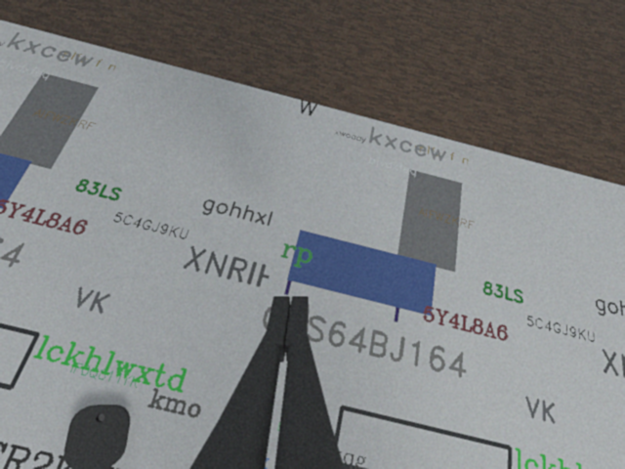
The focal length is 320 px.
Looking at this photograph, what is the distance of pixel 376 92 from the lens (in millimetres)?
1337

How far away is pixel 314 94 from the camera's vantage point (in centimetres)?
129.9

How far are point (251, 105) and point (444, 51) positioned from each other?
5.136ft

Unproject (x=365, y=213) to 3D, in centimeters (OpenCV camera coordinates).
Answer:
(3.6, -1.4, 21.6)

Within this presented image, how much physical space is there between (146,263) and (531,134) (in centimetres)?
161.3

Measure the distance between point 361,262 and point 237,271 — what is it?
0.078 meters

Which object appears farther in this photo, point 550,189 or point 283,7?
point 283,7

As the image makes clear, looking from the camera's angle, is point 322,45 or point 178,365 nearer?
point 178,365

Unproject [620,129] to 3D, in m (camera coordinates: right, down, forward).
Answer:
(1.364, -0.465, 1.420)

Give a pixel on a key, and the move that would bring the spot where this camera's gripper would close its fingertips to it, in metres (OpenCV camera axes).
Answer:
[97, 437], offset (-0.097, 0.068, 0.012)

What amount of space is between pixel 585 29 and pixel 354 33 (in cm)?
120.1

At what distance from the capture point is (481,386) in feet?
0.619

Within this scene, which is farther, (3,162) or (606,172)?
(606,172)

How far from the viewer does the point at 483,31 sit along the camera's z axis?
1.525 meters

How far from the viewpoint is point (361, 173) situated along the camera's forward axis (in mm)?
226

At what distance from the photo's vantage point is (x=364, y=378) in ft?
0.601

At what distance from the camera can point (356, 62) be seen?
137.8cm

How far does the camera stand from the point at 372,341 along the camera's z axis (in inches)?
7.48
